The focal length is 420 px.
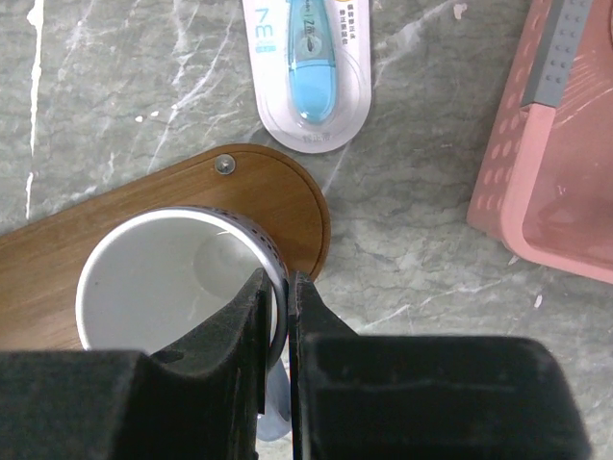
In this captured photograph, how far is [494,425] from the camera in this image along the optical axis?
30 mm

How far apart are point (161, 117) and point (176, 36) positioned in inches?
2.01

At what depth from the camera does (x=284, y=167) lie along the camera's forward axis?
236 millimetres

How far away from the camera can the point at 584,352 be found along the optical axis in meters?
0.270

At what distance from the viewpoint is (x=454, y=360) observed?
0.033 meters

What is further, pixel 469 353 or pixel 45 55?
pixel 45 55

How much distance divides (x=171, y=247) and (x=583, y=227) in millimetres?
244

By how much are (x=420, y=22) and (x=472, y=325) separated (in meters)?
0.192

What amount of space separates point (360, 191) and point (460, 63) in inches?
3.87

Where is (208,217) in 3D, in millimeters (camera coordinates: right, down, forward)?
(-31, -4, 129)

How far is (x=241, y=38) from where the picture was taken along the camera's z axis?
0.837ft

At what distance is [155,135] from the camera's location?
262mm

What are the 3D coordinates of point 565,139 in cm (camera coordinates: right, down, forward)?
(15.8, -5.5, 25.5)

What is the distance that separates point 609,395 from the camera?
27.3 centimetres

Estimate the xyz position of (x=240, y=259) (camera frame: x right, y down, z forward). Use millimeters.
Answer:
(-34, 15, 213)

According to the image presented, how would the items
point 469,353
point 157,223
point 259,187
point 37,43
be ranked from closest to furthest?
1. point 469,353
2. point 157,223
3. point 259,187
4. point 37,43

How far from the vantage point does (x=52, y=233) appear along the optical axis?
0.795ft

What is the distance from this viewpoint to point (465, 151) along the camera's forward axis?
10.23 inches

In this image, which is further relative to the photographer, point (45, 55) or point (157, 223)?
point (45, 55)

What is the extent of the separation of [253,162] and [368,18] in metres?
0.111

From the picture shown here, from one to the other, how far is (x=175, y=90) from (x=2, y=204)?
137 mm

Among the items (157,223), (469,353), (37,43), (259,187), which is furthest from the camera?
(37,43)

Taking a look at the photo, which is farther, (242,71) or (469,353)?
(242,71)
